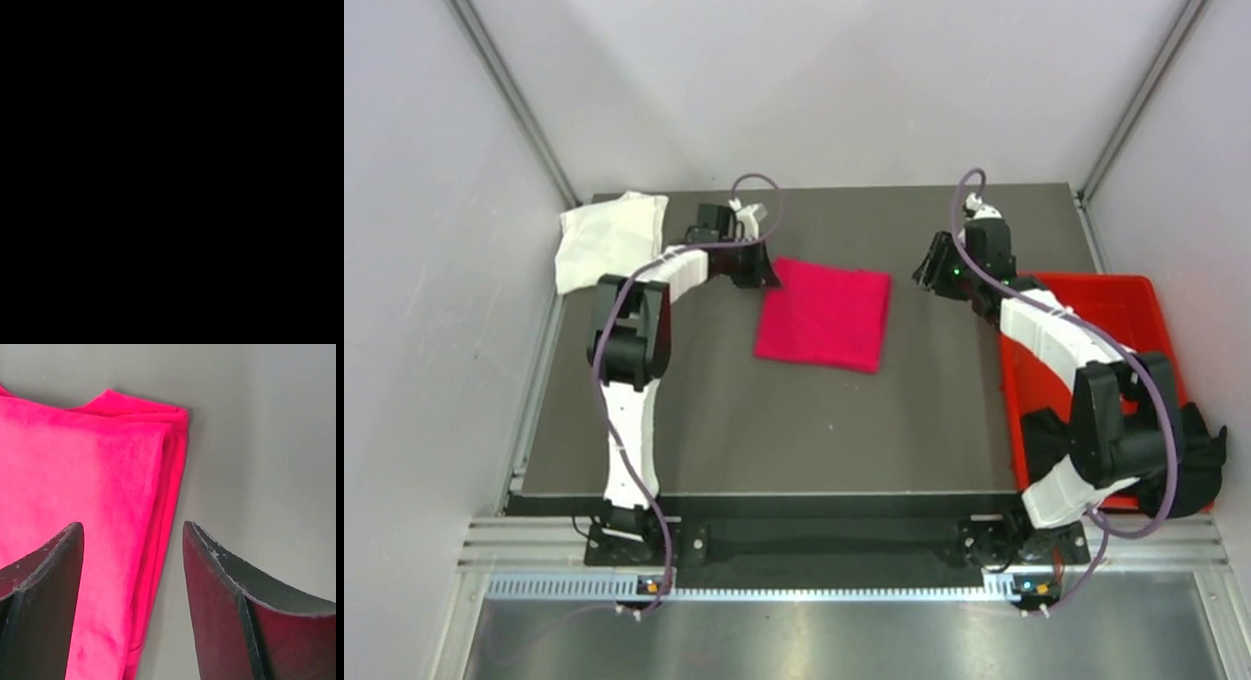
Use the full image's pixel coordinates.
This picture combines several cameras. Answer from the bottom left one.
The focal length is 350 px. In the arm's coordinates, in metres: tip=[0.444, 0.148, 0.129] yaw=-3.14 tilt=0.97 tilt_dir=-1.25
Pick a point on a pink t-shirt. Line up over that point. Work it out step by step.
Pink t-shirt: at (53, 515)
Where the gripper would land: (197, 515)
Offset right in the picture: about -0.107 m
Offset up in the picture: about -0.003 m
Picture right, in the arm's axes = (cos(yaw), sin(yaw)) = (cos(-3.14), sin(-3.14)) = (-1.000, -0.002)
Picture up, in the arm's axes = (-sin(yaw), cos(yaw)) = (0.002, -1.000)
Move = offset right * picture right + offset up * picture up = -0.107 * (-1.000, -0.002) + (-0.003) * (0.002, -1.000) = (0.107, 0.003) m
Goal = tip + move = (0.444, 0.148) + (0.107, 0.003) = (0.551, 0.151) m
Length of the move = sqrt(0.107^2 + 0.003^2) = 0.107 m
Lined up already (within 0.02 m)? 0.107 >= 0.02, so no
